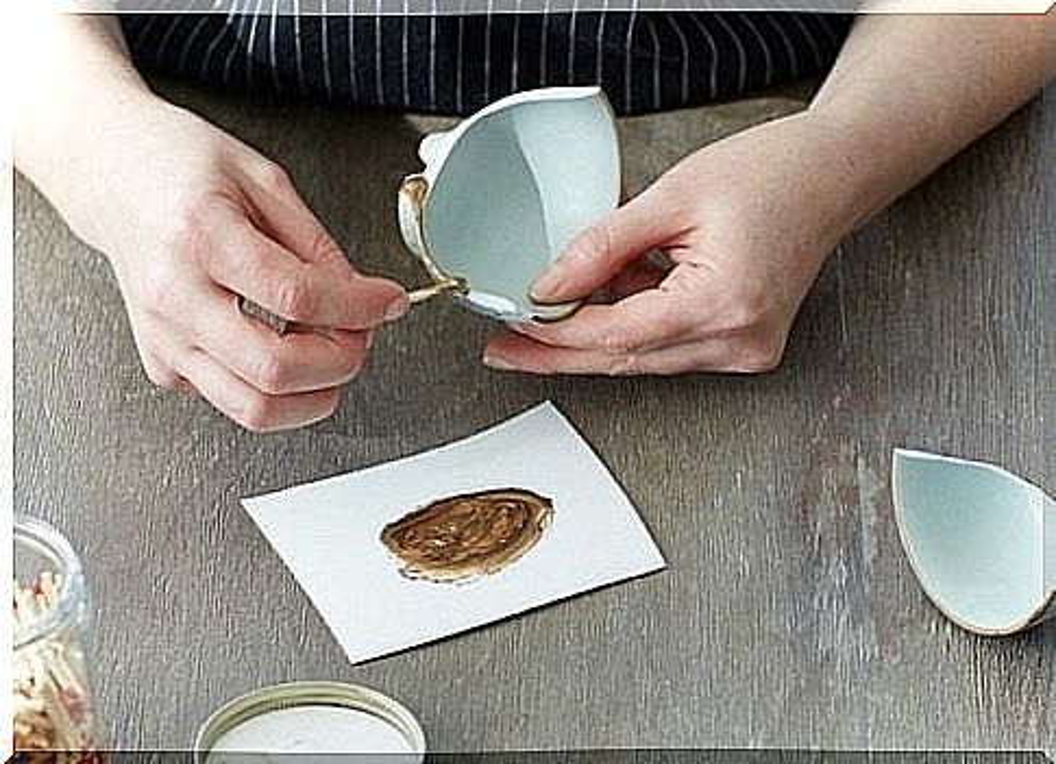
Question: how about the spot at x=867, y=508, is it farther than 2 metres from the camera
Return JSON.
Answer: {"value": false}

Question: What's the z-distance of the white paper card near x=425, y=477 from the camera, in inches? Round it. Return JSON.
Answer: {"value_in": 44}

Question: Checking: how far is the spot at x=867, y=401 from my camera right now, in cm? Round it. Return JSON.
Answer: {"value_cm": 115}

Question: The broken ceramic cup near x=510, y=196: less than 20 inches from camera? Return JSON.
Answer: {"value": false}

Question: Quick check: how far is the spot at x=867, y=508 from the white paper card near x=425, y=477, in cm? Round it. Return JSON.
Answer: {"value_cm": 14}

